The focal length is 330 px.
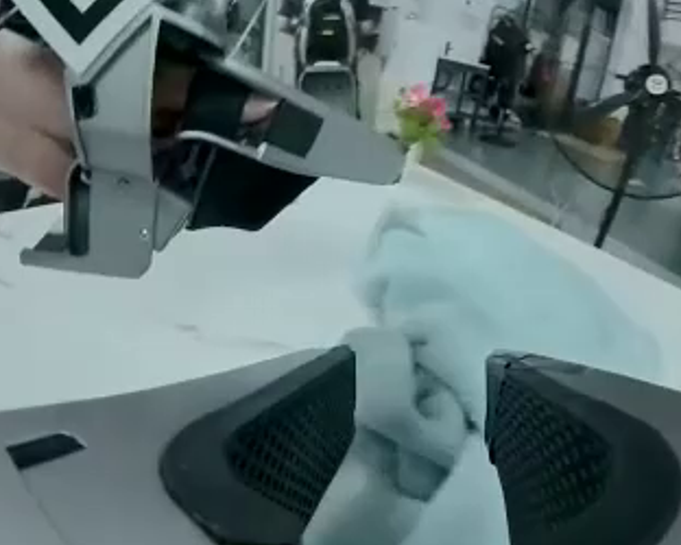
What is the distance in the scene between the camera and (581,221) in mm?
1590

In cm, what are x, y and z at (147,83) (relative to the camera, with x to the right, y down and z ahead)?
(-6.6, -5.7, 9.3)

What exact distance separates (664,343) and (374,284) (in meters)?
0.289

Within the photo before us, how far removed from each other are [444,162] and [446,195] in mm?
2062

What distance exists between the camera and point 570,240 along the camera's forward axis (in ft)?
1.266

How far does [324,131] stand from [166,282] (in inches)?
8.40

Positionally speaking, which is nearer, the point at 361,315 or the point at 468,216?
the point at 361,315

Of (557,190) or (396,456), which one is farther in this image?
(557,190)

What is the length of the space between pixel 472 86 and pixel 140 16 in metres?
3.854

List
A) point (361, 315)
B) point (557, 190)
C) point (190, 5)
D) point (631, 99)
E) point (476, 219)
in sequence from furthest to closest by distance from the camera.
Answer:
1. point (557, 190)
2. point (631, 99)
3. point (476, 219)
4. point (361, 315)
5. point (190, 5)

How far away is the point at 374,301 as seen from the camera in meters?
0.280

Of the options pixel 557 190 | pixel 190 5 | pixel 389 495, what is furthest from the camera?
pixel 557 190

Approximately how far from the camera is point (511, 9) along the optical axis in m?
2.864

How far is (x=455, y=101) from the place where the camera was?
310.4cm

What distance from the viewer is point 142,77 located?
0.091m

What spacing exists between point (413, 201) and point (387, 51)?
2547mm

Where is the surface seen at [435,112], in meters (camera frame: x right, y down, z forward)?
(0.134, -0.234, 0.430)

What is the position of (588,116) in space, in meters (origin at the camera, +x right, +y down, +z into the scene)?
(0.815, -0.493, 0.805)

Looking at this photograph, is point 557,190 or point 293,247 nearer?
point 293,247

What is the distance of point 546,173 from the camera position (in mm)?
2290

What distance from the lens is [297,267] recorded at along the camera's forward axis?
0.311 m

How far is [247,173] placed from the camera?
171 millimetres

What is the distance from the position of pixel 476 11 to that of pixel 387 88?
1552mm
